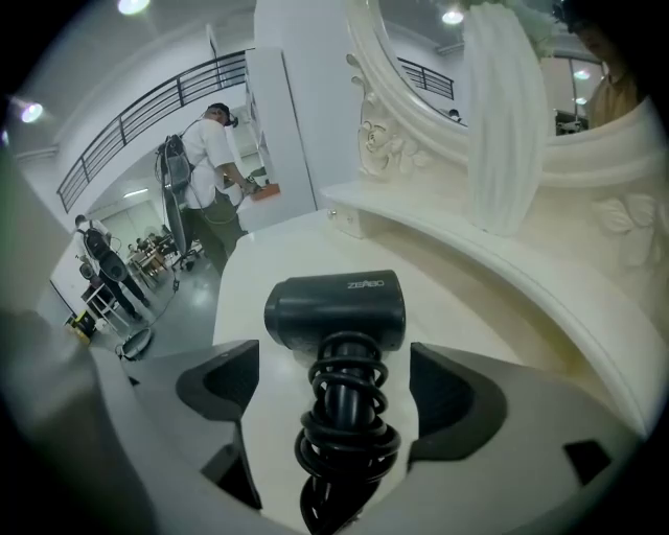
Of the dryer at (x=335, y=309) and the point at (x=282, y=356), the one farther from the camera is the point at (x=282, y=356).
Of the point at (x=460, y=165) and the point at (x=339, y=318), the one nearer the lens is the point at (x=339, y=318).
The point at (x=323, y=330) appears at a camera distance of 4.6 inches.
